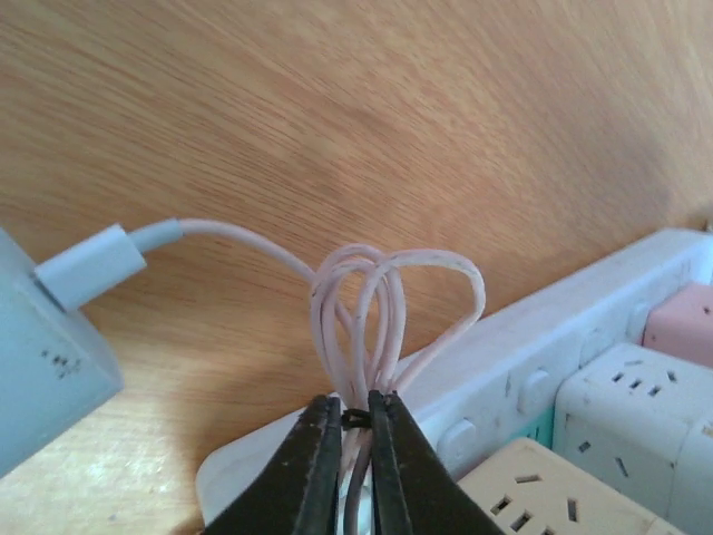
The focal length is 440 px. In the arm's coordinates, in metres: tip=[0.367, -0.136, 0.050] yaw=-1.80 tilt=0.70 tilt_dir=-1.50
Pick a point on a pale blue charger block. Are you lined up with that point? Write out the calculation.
Pale blue charger block: at (45, 357)
Spot straight below the gripper: (355, 418)
Gap right in the image ≈ -0.052 m
Gap up in the image ≈ 0.025 m
Image right, in the arm's axes = (cos(yaw), sin(yaw)) = (cos(-1.80), sin(-1.80)) = (-0.227, -0.974)
Image up, in the arm's axes = (-sin(yaw), cos(yaw)) = (0.974, -0.227)
Move = gap right · image right + gap up · image up = -0.052 · (-0.227, -0.974) + 0.025 · (0.974, -0.227) = (0.036, 0.045) m
Target = tip + move = (0.367, -0.136) + (0.036, 0.045) = (0.403, -0.091) m
Distance to move = √(0.036² + 0.045²) = 0.058 m
Lined up (within 0.02 m)? 0.058 ≥ 0.02, so no
